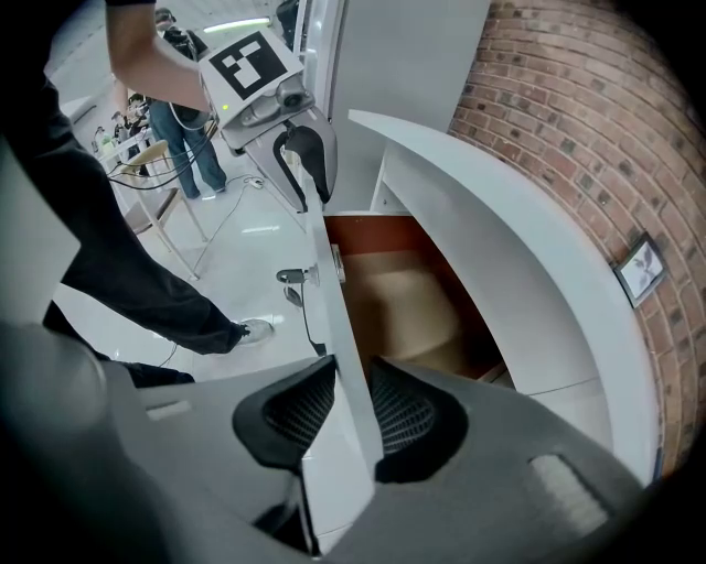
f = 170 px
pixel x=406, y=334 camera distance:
26.6 centimetres
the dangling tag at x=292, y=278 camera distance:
26.4 centimetres
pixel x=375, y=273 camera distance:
32.5 centimetres
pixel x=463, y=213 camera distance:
12.4 centimetres
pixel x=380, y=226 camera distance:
29.9 centimetres
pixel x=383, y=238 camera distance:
32.5 centimetres
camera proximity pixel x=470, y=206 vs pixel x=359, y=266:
Pixel x=470, y=206
